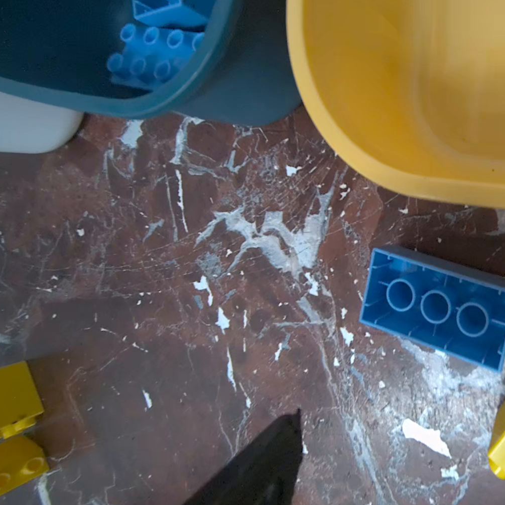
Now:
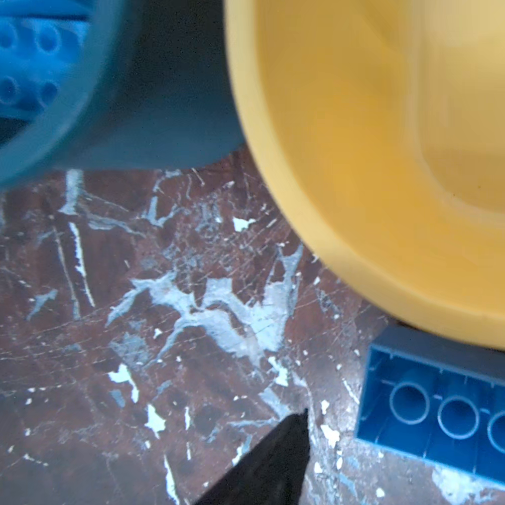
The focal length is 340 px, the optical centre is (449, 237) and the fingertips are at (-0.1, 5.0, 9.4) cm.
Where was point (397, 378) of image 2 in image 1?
[392, 277]
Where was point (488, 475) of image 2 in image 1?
[455, 351]
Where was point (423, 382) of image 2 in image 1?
[411, 279]
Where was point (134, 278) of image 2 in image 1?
[215, 211]
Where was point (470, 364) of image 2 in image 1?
[445, 267]
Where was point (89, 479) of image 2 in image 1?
[174, 363]
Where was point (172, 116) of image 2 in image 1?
[250, 78]
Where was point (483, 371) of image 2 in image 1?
[454, 271]
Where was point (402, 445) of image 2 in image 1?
[394, 327]
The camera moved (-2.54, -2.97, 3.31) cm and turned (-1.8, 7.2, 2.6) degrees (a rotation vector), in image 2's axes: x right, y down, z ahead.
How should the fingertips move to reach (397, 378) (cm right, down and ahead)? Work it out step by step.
Same point in image 1: (392, 277)
Lens distortion: small
Corrected for the turn = (392, 277) rotated by (1.8, -7.2, -2.6) degrees = (349, 271)
Parallax in y = 271 - 378 = -107 px
Pixels from centre = 271 - 237 = 34 px
Depth = (focal length × move down - pixels from centre × move ahead) / parallax = (340 × (-2.97) - 34 × 3.31) / (-107) = (-1009.8 - 112.54) / (-107) = -1122.34 / (-107) = 10.5 cm
Right of the camera ≈ -1.6 cm
Down from the camera ≈ 4.1 cm
Offset = (right, down, depth) - fingertips = (-1.6, 4.1, 10.5) - (-0.1, 5.0, 9.4) = (-1.5, -0.9, 1.1) cm
Is that point where the fingertips would close? maybe
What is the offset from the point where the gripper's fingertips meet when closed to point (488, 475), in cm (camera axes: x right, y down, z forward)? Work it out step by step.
Same point in image 1: (455, 351)
Lens distortion: small
Corrected for the turn = (455, 351) rotated by (1.8, -7.2, -2.6) degrees = (417, 340)
Parallax in y = 340 - 475 = -135 px
Pixels from centre = 340 - 237 = 103 px
Depth = (focal length × move down - pixels from centre × move ahead) / parallax = (340 × (-2.97) - 103 × 3.31) / (-135) = (-1009.8 - 340.93) / (-135) = -1350.73 / (-135) = 10.0 cm
Right of the camera ≈ 1.1 cm
Down from the camera ≈ 6.6 cm
Offset = (right, down, depth) - fingertips = (1.1, 6.6, 10.0) - (-0.1, 5.0, 9.4) = (1.2, 1.6, 0.6) cm
Is that point where the fingertips would close? maybe
